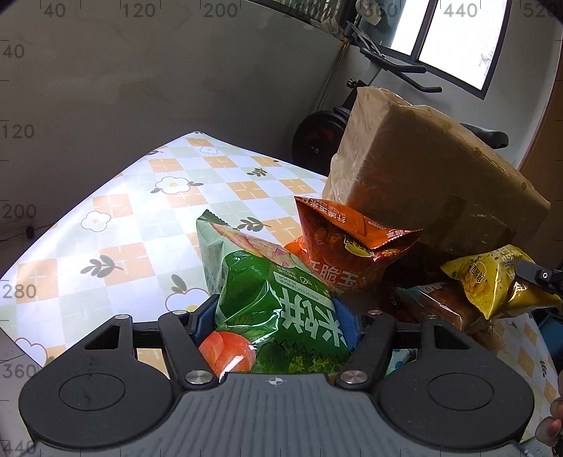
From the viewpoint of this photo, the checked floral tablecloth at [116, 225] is 11.0 inches away.
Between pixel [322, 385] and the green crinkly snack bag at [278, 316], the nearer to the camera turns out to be pixel [322, 385].
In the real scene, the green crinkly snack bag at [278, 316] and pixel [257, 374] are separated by 1.6 inches, point to point.
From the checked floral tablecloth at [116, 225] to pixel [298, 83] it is 54.7 inches.
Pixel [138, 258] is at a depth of 10.0 inches.
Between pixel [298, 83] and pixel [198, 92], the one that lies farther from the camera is pixel [298, 83].
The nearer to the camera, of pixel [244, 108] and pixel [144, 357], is pixel [144, 357].
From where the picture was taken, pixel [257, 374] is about 2.4 inches away.
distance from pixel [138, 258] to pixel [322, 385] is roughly 10.1 inches
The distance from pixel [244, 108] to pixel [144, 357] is 50.7 inches.
